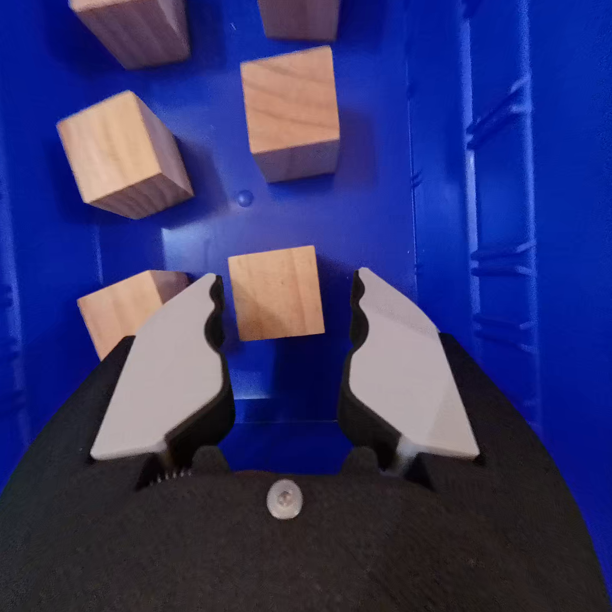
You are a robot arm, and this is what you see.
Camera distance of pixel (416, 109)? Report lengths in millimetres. Pixel (416, 109) sits about 151 millimetres away.
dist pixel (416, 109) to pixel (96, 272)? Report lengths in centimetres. It's about 19.7 centimetres.
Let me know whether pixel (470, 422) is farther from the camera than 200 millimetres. no
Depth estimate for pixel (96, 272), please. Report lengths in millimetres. Roughly 169 millimetres from the viewpoint.
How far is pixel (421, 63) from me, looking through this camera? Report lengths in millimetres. It's roughly 142 millimetres from the lens.
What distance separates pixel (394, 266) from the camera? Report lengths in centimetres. Roughly 16.5 centimetres.
